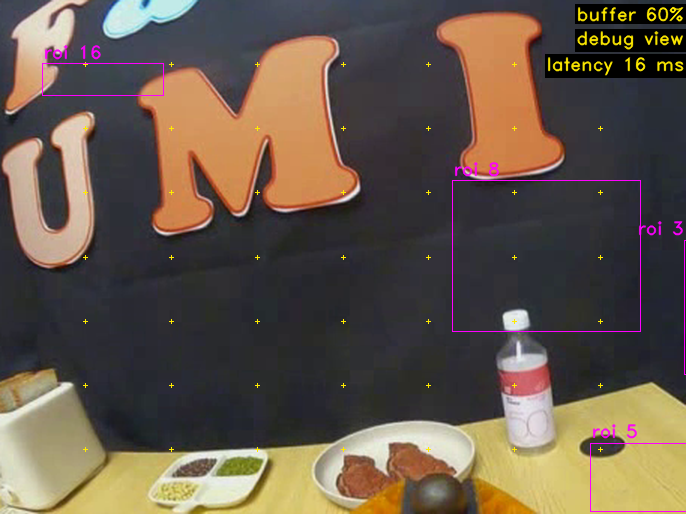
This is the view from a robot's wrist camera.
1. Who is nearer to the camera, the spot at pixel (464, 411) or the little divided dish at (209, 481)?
little divided dish at (209, 481)
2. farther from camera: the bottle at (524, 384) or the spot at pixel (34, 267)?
spot at pixel (34, 267)
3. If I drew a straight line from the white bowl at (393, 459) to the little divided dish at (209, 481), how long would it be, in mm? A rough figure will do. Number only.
234
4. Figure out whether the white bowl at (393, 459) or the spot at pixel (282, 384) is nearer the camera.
white bowl at (393, 459)
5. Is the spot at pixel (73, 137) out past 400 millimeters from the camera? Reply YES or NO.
YES
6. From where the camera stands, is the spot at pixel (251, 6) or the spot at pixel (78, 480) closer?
spot at pixel (78, 480)
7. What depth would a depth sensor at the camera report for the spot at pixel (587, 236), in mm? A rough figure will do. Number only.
639
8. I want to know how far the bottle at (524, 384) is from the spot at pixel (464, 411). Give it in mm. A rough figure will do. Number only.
227
